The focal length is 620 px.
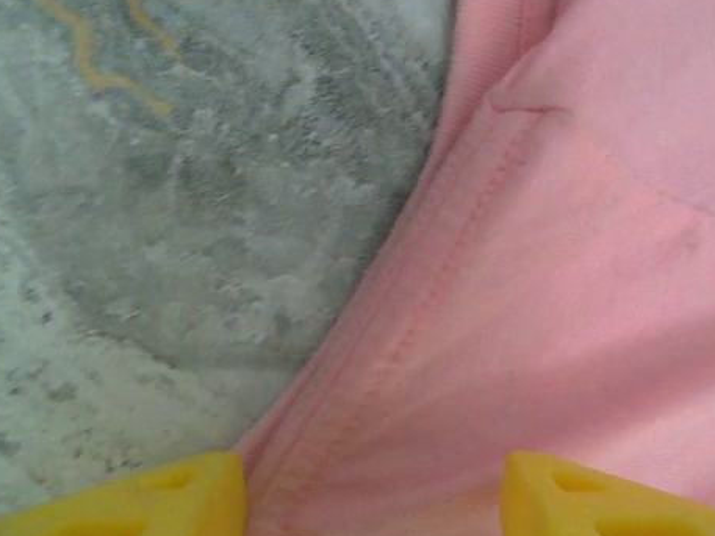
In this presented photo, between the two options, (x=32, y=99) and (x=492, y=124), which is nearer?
(x=32, y=99)

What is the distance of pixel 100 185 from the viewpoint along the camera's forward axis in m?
0.091

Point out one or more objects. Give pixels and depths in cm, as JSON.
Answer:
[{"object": "pink shirt", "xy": [637, 271], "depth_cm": 11.7}]

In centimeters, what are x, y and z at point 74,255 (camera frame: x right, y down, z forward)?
(-4.2, -0.2, 9.0)

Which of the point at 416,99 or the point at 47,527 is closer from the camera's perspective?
the point at 47,527

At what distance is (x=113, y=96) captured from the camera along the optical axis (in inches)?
3.56

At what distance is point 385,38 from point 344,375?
0.057 metres

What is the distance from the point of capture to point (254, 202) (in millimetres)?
98

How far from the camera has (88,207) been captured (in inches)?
3.55

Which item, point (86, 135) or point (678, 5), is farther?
point (678, 5)

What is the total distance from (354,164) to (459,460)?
0.180 feet

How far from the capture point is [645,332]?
120mm

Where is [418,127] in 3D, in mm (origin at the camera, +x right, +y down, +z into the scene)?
(11, -24, 106)

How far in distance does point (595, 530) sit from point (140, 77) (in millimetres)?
85

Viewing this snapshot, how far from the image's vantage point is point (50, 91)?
0.088 metres

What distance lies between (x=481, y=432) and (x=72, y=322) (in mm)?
70

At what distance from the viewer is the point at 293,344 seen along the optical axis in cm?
10.1

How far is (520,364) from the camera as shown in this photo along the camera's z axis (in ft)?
0.366
